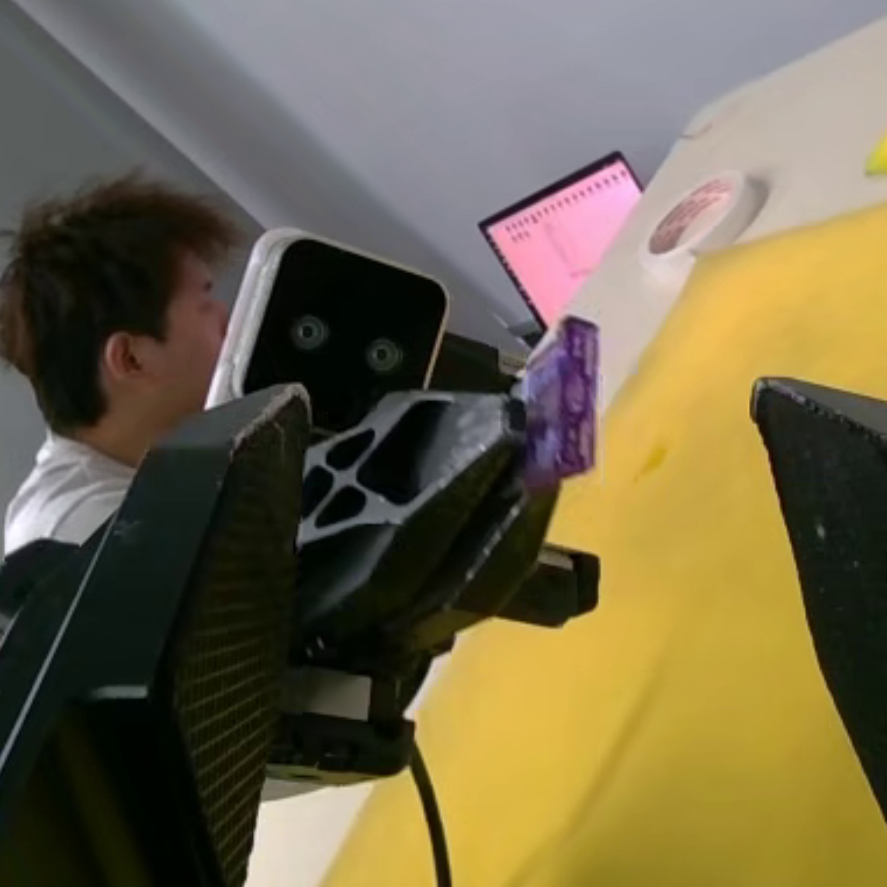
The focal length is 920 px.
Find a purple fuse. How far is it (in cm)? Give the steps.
Position in the image: (559, 401)
Edges: (558, 320), (558, 480)
Apparent size = 480 - 320 = 160 px
Actual size ≈ 1.8 cm
Depth = focal length × actual size / apparent size = 920 × 1.8 / 160 = 10.3 cm
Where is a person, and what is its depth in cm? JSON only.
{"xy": [115, 362], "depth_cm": 90.1}
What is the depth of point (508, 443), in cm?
10.4
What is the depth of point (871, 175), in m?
0.558
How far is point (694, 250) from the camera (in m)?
0.653
